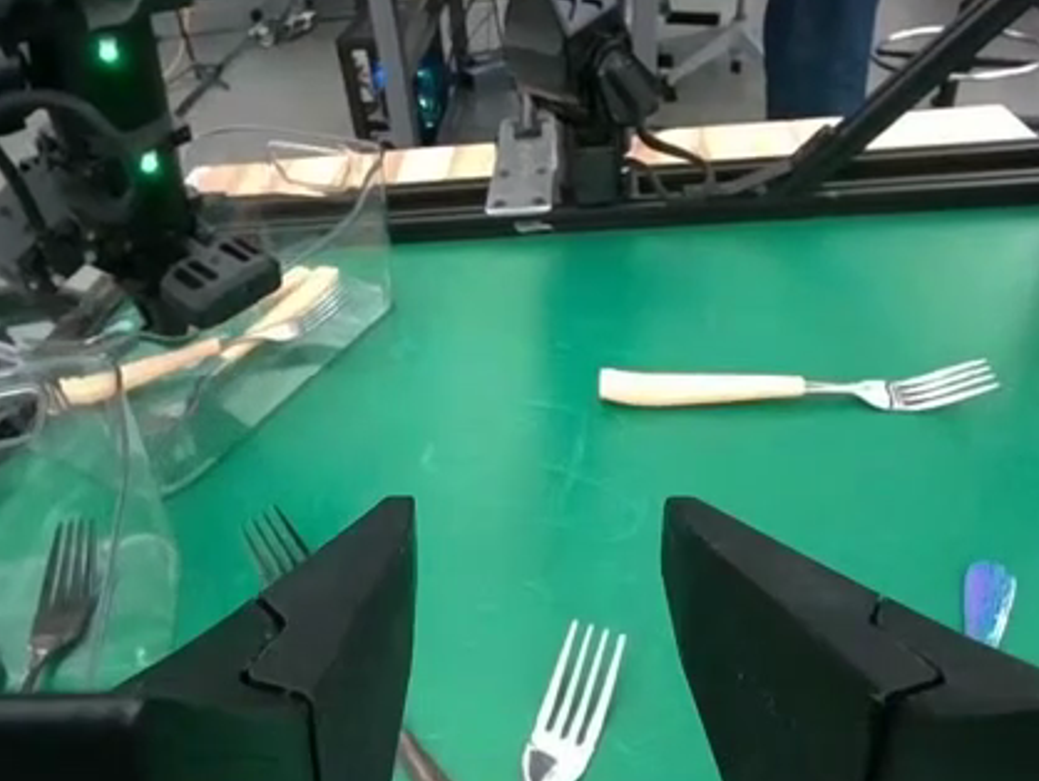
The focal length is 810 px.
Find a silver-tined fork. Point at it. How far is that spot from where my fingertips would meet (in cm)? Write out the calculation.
Where the fingertips would meet: at (540, 534), depth ≈ 11.0 cm
Silver-tined fork: at (570, 710), depth ≈ 31.0 cm
Forward = object depth - fingertip depth = 31.0 - 11.0 = 20.0 cm
Right of the fingertips ≈ 3.0 cm
Down from the fingertips ≈ 10.3 cm
Straight-line distance = sqrt(forward^2 + right^2 + down^2) = sqrt(20.0^2 + 3.0^2 + 10.3^2) = 22.7 cm
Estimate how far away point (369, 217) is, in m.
0.58
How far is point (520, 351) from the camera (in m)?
0.49
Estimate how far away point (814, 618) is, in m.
0.07
